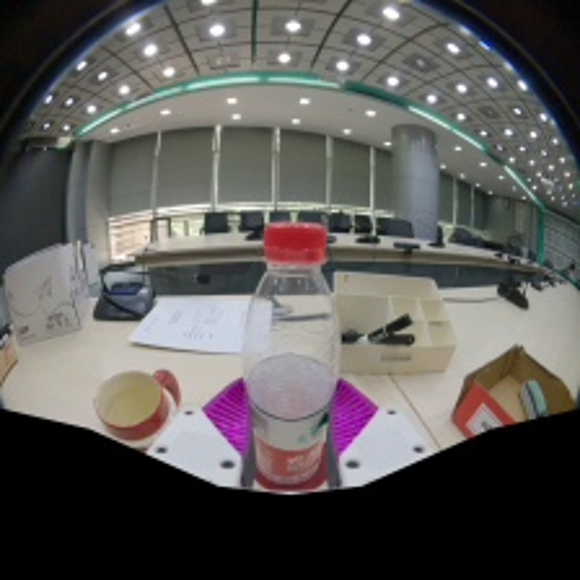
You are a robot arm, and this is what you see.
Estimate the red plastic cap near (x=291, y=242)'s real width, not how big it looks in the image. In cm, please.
1.8
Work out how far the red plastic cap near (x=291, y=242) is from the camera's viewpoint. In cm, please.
10.2
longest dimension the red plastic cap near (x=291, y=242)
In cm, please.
2.8
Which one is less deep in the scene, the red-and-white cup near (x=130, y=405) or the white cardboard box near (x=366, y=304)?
red-and-white cup
